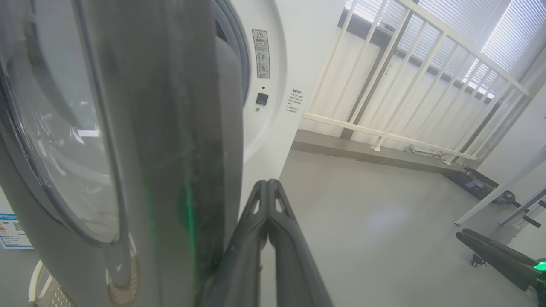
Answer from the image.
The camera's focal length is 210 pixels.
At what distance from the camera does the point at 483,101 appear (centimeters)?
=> around 164.0 cm
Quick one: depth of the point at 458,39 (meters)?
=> around 1.216 m
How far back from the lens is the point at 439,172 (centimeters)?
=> around 179.7 cm
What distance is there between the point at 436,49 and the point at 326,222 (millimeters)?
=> around 1285 mm
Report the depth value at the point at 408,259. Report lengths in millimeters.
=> around 774 mm
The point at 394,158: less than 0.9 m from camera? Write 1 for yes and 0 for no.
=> 0
